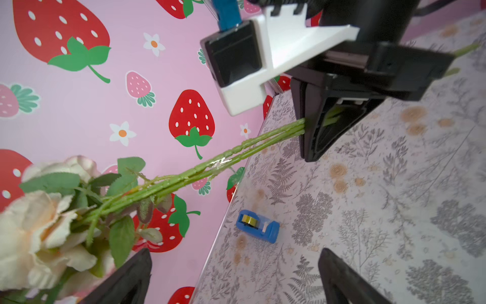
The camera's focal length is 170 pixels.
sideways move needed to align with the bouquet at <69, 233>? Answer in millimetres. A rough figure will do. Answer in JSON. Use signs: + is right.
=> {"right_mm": -132}
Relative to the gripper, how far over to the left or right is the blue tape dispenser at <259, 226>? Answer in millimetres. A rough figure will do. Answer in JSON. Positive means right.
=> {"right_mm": 57}
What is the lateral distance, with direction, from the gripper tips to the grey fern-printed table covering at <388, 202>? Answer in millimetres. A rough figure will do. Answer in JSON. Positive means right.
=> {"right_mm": 281}
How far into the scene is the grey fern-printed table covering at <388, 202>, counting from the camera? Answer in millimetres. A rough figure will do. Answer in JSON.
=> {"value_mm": 315}
